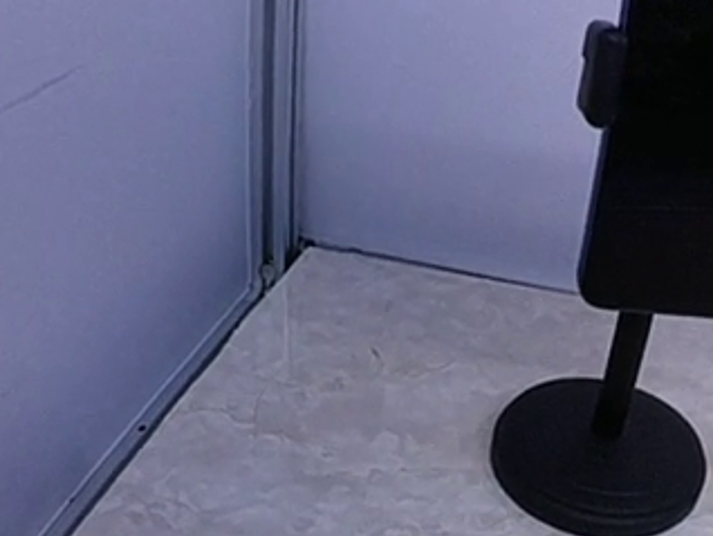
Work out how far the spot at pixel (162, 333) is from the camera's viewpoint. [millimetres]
490
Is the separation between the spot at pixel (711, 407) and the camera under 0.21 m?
No.
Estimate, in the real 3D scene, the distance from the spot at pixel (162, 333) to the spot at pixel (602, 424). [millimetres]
272
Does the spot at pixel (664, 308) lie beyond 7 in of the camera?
Yes.
